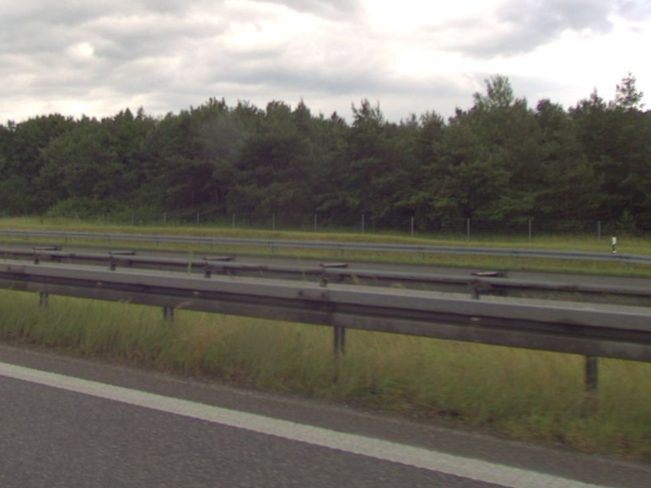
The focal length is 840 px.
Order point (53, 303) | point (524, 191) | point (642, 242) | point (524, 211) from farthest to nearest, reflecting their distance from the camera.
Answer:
1. point (524, 191)
2. point (524, 211)
3. point (642, 242)
4. point (53, 303)

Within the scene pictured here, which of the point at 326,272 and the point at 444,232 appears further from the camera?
the point at 444,232

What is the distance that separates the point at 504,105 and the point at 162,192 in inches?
1237

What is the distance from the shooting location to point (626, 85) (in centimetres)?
5601

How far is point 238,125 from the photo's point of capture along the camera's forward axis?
6842 centimetres

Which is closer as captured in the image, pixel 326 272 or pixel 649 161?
pixel 326 272

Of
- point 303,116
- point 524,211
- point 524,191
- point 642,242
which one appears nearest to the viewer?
point 642,242

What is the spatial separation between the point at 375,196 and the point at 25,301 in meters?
46.8

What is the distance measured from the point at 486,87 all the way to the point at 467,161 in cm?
1909

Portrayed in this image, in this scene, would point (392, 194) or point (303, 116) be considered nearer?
point (392, 194)

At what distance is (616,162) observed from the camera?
54.2 meters

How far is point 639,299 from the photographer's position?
943 cm

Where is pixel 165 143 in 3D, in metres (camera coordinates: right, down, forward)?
(-14.56, -8.86, 75.29)

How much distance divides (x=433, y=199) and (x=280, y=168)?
13294 mm

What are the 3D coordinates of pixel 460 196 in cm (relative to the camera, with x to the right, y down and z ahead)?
(788, -283, 5266)

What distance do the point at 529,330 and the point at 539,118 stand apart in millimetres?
64352

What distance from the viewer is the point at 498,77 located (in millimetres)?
70940

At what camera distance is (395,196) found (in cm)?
5547

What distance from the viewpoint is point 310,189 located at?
6085 centimetres

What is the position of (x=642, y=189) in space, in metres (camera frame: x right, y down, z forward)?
(18.03, -3.25, 52.72)

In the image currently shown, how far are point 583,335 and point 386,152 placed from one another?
5182 cm

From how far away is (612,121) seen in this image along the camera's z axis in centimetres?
5583

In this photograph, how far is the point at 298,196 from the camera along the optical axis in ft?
194
